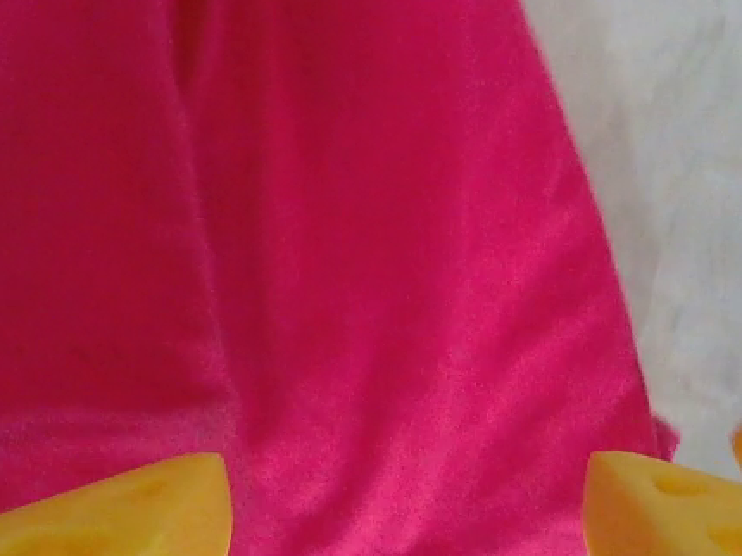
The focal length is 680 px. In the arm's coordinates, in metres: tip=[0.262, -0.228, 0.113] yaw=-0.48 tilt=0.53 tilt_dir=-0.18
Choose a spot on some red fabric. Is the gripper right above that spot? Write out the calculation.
Red fabric: at (221, 178)
Where the gripper would land: (242, 299)
Offset right in the picture ≈ -0.003 m
Offset up in the picture ≈ 0.029 m
Picture right, in the arm's axes = (cos(yaw), sin(yaw)) = (cos(-0.48), sin(-0.48)) = (0.887, -0.462)
Picture up, in the arm's axes = (-sin(yaw), cos(yaw)) = (0.462, 0.887)
Move = offset right × picture right + offset up × picture up = -0.003 × (0.887, -0.462) + 0.029 × (0.462, 0.887) = (0.011, 0.027) m
Target = tip + move = (0.262, -0.228) + (0.011, 0.027) = (0.273, -0.201) m
Distance to move = √(0.011² + 0.027²) = 0.029 m
Lined up (within 0.02 m)? 0.029 ≥ 0.02, so no
